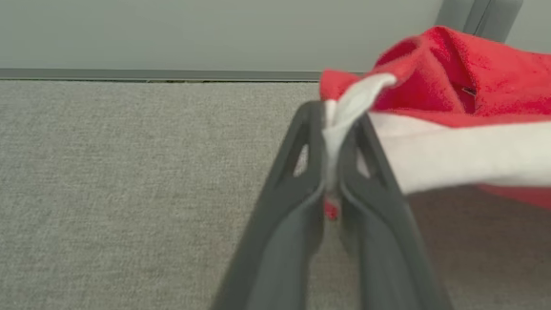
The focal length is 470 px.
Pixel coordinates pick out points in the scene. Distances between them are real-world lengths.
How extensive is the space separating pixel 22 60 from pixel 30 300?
50.9 cm

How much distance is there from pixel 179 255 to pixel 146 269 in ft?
0.042

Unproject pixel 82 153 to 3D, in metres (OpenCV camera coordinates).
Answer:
(-0.086, -0.001, 0.216)

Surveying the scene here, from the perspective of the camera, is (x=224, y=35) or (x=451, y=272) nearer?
(x=451, y=272)

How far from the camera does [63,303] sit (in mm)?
174

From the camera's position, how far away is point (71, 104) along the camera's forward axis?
237mm

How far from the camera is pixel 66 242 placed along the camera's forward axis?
0.617 ft

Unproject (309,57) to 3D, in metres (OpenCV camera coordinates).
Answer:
(0.045, -0.131, 0.615)

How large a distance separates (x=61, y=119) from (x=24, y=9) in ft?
1.310

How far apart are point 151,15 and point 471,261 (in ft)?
1.572

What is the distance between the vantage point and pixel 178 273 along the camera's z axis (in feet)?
0.602

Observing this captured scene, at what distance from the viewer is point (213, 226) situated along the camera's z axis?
0.646 feet

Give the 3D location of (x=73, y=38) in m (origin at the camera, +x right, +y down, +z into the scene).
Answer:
(-0.250, -0.145, 0.581)

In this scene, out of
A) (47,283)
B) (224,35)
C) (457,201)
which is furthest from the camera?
(224,35)

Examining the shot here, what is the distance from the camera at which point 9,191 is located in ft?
0.658

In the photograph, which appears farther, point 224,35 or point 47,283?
point 224,35

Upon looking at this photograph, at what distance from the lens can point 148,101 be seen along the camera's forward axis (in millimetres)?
243

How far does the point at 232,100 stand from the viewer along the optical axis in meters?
0.249

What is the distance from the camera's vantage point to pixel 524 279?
19.1 cm

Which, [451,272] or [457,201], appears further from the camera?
[457,201]

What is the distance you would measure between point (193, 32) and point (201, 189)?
0.412 metres

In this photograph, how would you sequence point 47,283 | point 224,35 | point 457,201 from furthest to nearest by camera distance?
1. point 224,35
2. point 457,201
3. point 47,283
